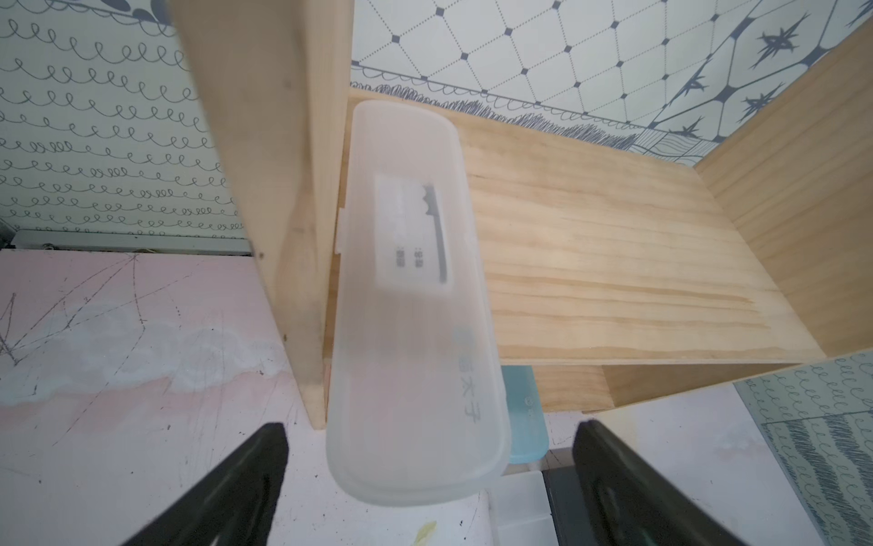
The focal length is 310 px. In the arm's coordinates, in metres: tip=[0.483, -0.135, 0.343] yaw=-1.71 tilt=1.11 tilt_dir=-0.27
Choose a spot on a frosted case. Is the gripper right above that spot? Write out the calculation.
Frosted case: pixel (416, 414)
Going straight down, the gripper lands at: (416, 448)
Error right in the picture ≈ -0.001 m
Error up in the picture ≈ 0.011 m
Picture right, in the arm's axes = (cos(yaw), sin(yaw)) = (cos(-1.71), sin(-1.71)) = (-0.139, -0.990)
Picture up, in the arm's axes = (-sin(yaw), cos(yaw)) = (0.990, -0.139)
Move = error right · picture right + error up · picture up = -0.001 · (-0.139, -0.990) + 0.011 · (0.990, -0.139) = (0.011, -0.001) m
Target = tip + move = (0.483, -0.135) + (0.011, -0.001) = (0.494, -0.136) m
Length of the move = √(0.011² + (-0.001)²) = 0.011 m
Lined up (within 0.02 m)? 0.011 < 0.02, so yes
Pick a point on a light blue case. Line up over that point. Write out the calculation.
Light blue case: pixel (523, 396)
Going straight down, the gripper lands at: (416, 448)
Error right in the picture ≈ 0.174 m
Error up in the picture ≈ 0.082 m
Picture right, in the arm's axes = (cos(yaw), sin(yaw)) = (cos(-1.71), sin(-1.71)) = (-0.139, -0.990)
Picture up, in the arm's axes = (-sin(yaw), cos(yaw)) = (0.990, -0.139)
Move = error right · picture right + error up · picture up = 0.174 · (-0.139, -0.990) + 0.082 · (0.990, -0.139) = (0.057, -0.184) m
Target = tip + move = (0.483, -0.135) + (0.057, -0.184) = (0.540, -0.319) m
Length of the move = √(0.057² + (-0.184)²) = 0.193 m
Lined up already (within 0.02 m)? 0.193 ≥ 0.02, so no
